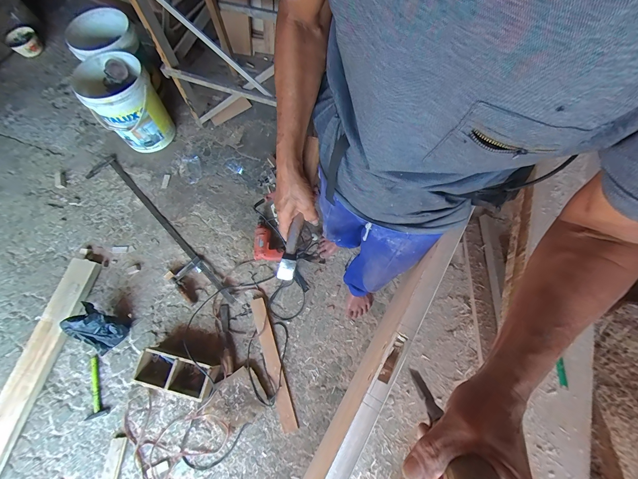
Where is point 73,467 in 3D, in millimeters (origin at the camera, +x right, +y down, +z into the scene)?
(-924, 856, 1039)

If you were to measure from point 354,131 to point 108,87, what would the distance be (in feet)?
4.80

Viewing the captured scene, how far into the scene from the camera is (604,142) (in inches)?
8.85

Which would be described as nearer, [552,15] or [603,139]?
[552,15]

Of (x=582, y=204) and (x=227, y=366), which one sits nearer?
(x=582, y=204)

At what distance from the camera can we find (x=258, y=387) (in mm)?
1109

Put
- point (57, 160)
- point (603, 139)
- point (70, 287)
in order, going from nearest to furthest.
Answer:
point (603, 139)
point (70, 287)
point (57, 160)

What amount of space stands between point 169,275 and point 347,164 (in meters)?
1.15

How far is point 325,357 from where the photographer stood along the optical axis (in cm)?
116.1

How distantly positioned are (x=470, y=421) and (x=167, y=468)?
1.28 metres

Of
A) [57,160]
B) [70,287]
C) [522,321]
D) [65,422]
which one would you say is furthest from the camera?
[57,160]

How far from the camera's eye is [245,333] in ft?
3.91

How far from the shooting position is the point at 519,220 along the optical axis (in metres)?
0.67

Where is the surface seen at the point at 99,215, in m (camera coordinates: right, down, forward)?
(-1.089, -0.119, 1.371)

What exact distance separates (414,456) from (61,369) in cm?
152.9

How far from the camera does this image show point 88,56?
49.52 inches

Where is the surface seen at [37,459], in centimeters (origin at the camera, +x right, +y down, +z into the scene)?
(-106.5, 83.1, 104.6)

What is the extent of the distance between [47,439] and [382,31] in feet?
5.49

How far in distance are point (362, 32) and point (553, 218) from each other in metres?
0.65

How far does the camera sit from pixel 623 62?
0.543 ft

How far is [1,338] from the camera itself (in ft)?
3.89

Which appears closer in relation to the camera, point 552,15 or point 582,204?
point 552,15

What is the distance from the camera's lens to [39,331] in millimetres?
1141
